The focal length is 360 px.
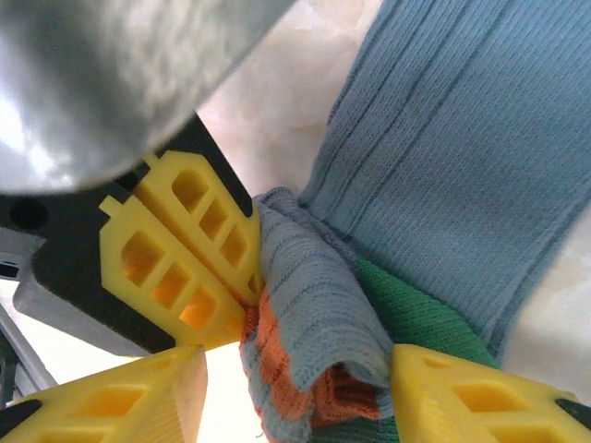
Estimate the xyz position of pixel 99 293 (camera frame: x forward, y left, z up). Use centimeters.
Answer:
(7.5, 4.1, -1.4)

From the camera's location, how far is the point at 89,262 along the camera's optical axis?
0.07m

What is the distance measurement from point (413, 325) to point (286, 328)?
40 millimetres

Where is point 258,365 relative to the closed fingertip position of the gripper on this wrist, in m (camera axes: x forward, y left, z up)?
(0.004, 0.011, -0.002)

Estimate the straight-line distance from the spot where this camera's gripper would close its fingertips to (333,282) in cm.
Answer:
2.2

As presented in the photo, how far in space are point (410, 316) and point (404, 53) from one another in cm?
8.3

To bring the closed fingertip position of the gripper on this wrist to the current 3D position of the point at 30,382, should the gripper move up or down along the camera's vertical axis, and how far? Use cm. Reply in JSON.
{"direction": "down", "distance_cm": 11.0}

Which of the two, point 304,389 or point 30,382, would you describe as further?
point 30,382

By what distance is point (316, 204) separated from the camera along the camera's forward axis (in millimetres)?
137

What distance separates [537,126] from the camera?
0.318 ft

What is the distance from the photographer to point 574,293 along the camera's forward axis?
3.81 inches

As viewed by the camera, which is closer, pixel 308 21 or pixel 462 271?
pixel 462 271

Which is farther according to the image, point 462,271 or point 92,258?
point 462,271

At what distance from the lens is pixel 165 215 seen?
0.294ft

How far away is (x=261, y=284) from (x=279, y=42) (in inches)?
4.04

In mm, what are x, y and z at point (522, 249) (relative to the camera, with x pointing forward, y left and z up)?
(100, -63, -7)

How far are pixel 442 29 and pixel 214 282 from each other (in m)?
0.10

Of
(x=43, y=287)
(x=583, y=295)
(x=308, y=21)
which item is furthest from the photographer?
(x=308, y=21)

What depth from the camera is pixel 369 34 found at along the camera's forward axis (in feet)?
0.41

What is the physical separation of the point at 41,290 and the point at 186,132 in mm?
49

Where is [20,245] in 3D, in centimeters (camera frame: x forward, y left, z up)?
(7.2, 5.5, -0.4)

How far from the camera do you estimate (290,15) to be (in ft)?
0.49

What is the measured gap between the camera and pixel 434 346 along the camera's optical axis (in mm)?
100

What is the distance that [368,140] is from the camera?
12.4 centimetres

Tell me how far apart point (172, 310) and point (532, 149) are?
10.4cm

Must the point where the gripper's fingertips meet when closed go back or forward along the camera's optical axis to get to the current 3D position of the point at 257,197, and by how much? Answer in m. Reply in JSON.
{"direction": "forward", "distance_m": 0.051}

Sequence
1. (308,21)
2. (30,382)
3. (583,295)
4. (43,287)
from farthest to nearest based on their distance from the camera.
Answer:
(30,382)
(308,21)
(583,295)
(43,287)
